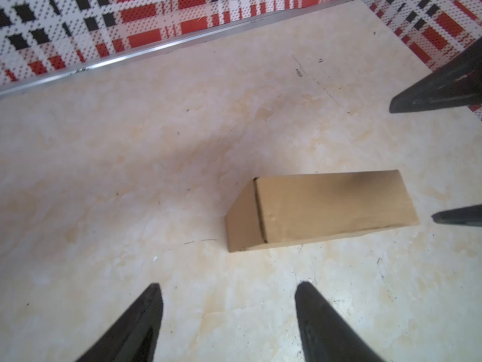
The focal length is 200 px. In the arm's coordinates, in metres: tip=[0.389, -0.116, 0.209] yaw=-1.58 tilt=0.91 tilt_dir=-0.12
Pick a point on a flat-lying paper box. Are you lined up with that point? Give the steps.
Flat-lying paper box: at (298, 209)
Spot straight below the gripper: (207, 285)
Error right in the picture ≈ 0.065 m
Error up in the picture ≈ 0.054 m
Picture right, in the arm's axes = (cos(yaw), sin(yaw)) = (cos(-1.58), sin(-1.58)) = (-0.009, -1.000)
Picture up, in the arm's axes = (-sin(yaw), cos(yaw)) = (1.000, -0.009)
Move = error right × picture right + error up × picture up = 0.065 × (-0.009, -1.000) + 0.054 × (1.000, -0.009) = (0.053, -0.065) m
New position = tip + move = (0.389, -0.116) + (0.053, -0.065) = (0.442, -0.181) m
Distance to move = √(0.053² + (-0.065)²) = 0.084 m
Lined up (within 0.02 m)? 0.084 ≥ 0.02, so no
